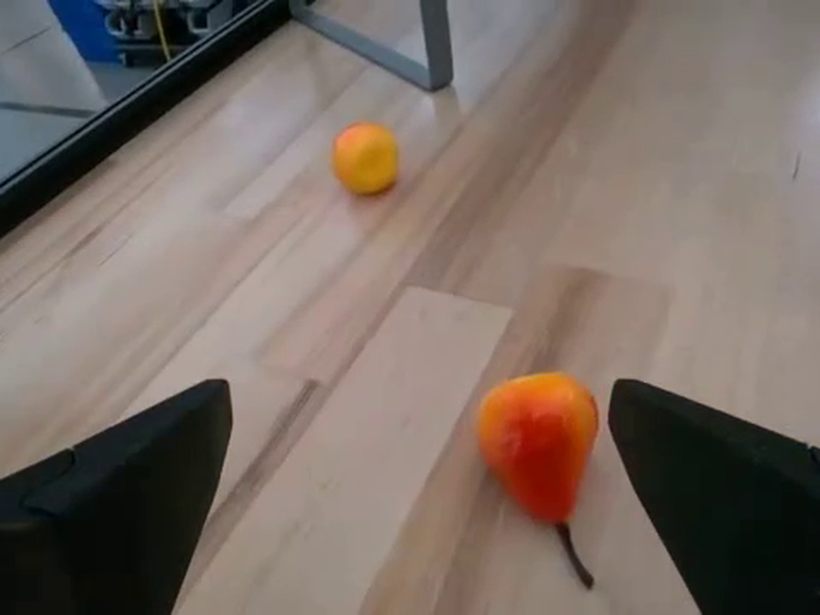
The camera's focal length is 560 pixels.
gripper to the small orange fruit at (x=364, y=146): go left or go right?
left

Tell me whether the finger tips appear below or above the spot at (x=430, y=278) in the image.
below

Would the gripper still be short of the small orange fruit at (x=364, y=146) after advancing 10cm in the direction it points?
yes

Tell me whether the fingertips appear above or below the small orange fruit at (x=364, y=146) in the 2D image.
below

